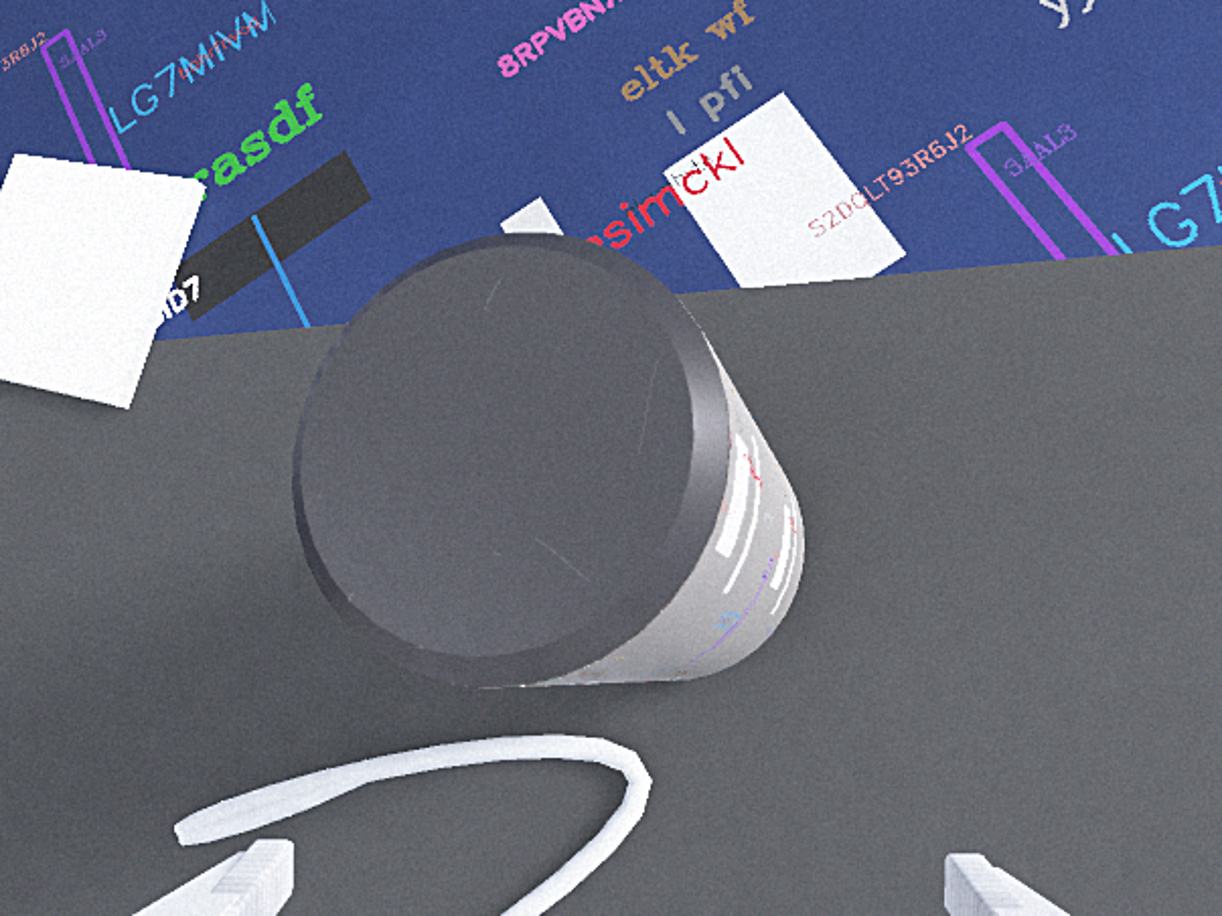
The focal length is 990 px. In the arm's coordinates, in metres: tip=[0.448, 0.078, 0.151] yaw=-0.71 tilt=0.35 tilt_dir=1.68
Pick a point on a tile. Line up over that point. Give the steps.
Tile: at (86, 272)
Spot straight below the gripper: (736, 788)
Gap right in the image ≈ -0.205 m
Gap up in the image ≈ 0.144 m
Image right, in the arm's axes = (cos(yaw), sin(yaw)) = (cos(-0.71), sin(-0.71)) = (0.758, -0.652)
Image up, in the arm's axes = (-sin(yaw), cos(yaw)) = (0.652, 0.758)
Move = gap right * image right + gap up * image up = -0.205 * (0.758, -0.652) + 0.144 * (0.652, 0.758) = (-0.062, 0.243) m
Target = tip + move = (0.448, 0.078) + (-0.062, 0.243) = (0.386, 0.321) m
Length of the move = sqrt((-0.062)^2 + 0.243^2) = 0.251 m
Lined up before the move (within 0.02 m)? 0.251 >= 0.02, so no
